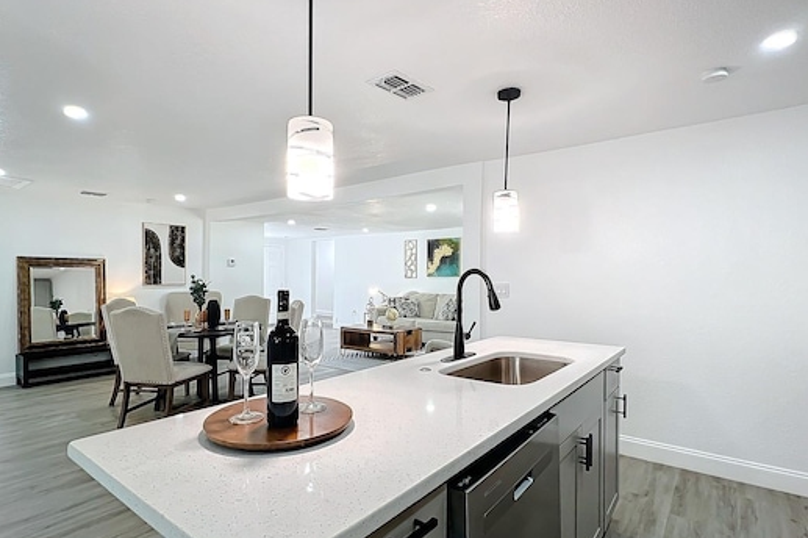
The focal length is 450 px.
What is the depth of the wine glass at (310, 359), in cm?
135.0
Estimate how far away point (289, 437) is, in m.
1.133
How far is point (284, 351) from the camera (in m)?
1.141
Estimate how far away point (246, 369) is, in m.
1.320
